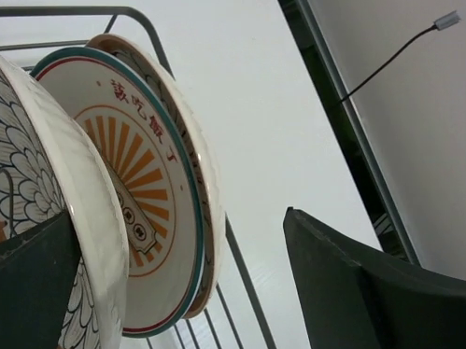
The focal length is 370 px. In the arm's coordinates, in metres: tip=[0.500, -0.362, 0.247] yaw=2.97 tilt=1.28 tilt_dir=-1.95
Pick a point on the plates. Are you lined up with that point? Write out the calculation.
Plates: pixel (131, 199)
Where the gripper would land if lowered straight down: (49, 262)
Offset right in the image ~ 0.019 m
Offset up in the image ~ 0.032 m
Image right, in the arm's axes = (cos(yaw), sin(yaw)) = (cos(2.97), sin(2.97)) = (-0.985, 0.171)
Image up, in the arm's axes = (-sin(yaw), cos(yaw)) = (-0.171, -0.985)
Move = offset right * image right + offset up * image up = 0.019 * (-0.985, 0.171) + 0.032 * (-0.171, -0.985) = (-0.024, -0.028) m
Goal = tip + move = (0.500, -0.362) + (-0.024, -0.028) = (0.476, -0.390) m
Distance to move = sqrt((-0.024)**2 + (-0.028)**2) = 0.037 m
Lined up (within 0.02 m)? 0.037 >= 0.02, so no
